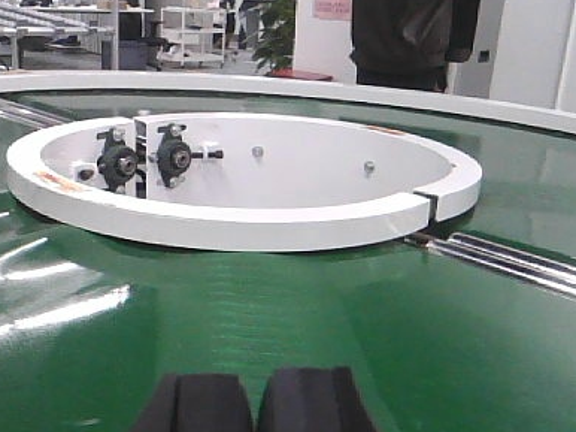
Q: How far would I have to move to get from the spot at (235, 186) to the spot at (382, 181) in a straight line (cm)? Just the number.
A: 24.5
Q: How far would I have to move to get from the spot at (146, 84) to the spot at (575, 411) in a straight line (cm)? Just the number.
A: 131.5
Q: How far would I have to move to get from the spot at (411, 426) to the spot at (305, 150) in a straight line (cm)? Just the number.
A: 80.2
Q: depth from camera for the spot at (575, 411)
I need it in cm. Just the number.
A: 47.2
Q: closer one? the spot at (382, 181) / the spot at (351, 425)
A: spot at (351, 425)
